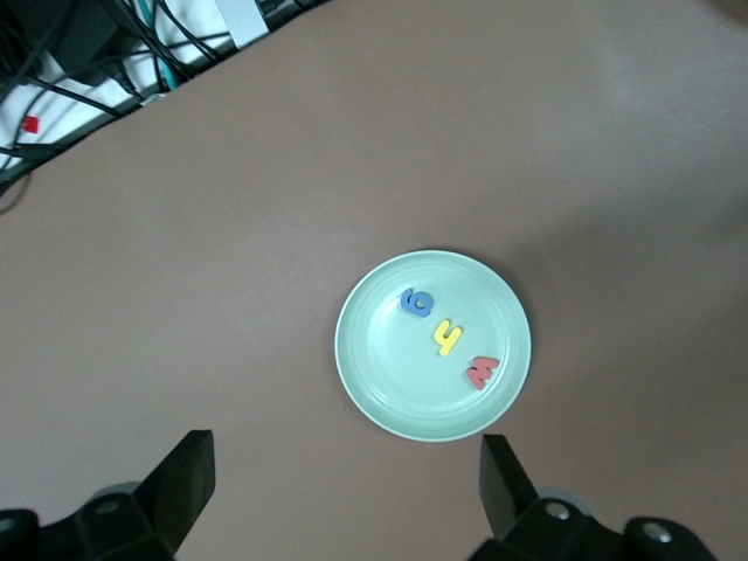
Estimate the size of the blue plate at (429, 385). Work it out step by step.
Physical span ≈ 19.8 cm
Opposite edges: (336, 345), (530, 345)
Span in the image = 530 − 336 = 194 px
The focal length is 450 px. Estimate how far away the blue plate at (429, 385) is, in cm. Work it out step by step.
Depth = focal length × physical span / span in the image = 450 × 19.8 / 194 = 45.9 cm
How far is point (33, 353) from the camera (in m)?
0.539
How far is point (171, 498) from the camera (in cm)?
11.8
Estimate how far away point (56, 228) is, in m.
0.522
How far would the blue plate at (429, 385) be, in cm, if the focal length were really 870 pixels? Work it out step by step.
Depth = focal length × physical span / span in the image = 870 × 19.8 / 194 = 88.8 cm
